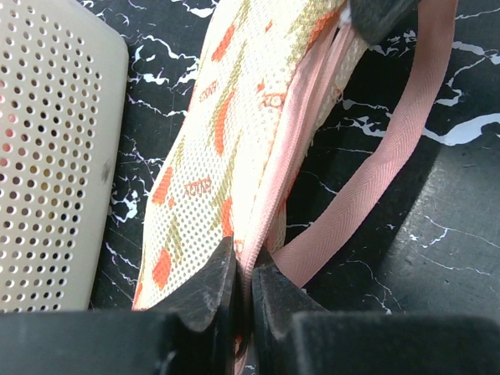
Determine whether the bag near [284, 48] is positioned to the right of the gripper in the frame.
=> yes
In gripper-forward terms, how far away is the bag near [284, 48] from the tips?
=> Around 1.9 inches forward.
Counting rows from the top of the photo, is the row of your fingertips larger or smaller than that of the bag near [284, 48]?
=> The row number is larger for the fingertips.
